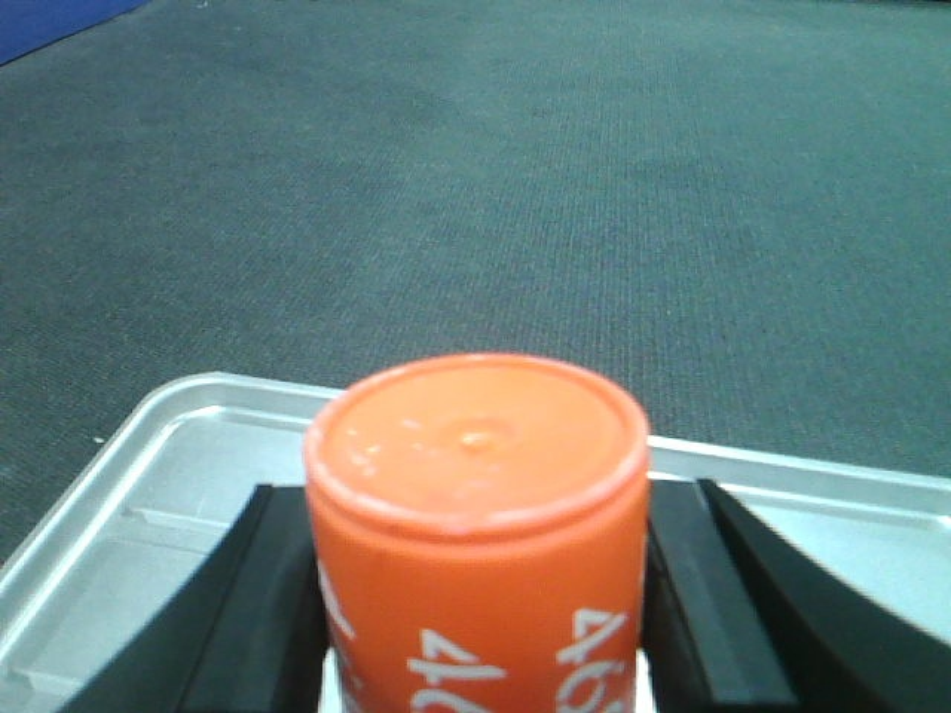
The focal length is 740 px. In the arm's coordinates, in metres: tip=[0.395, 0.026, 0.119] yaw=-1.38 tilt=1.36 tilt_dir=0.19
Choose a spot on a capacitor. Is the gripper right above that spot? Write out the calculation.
Capacitor: at (476, 492)
Spot straight below the gripper: (475, 514)
Error right in the image ≈ -0.001 m
Error up in the image ≈ -0.028 m (measured in the arm's xy plane; from this camera angle, the point appears above the landing spot)
Image right, in the arm's axes = (cos(yaw), sin(yaw)) = (cos(-1.38), sin(-1.38)) = (0.190, -0.982)
Image up, in the arm's axes = (-sin(yaw), cos(yaw)) = (0.982, 0.190)
Move = error right · image right + error up · image up = -0.001 · (0.190, -0.982) + (-0.028) · (0.982, 0.190) = (-0.028, -0.004) m
New position = tip + move = (0.395, 0.026) + (-0.028, -0.004) = (0.367, 0.022) m
Length of the move = √((-0.028)² + (-0.004)²) = 0.028 m
Lined up (within 0.02 m)? 0.028 ≥ 0.02, so no
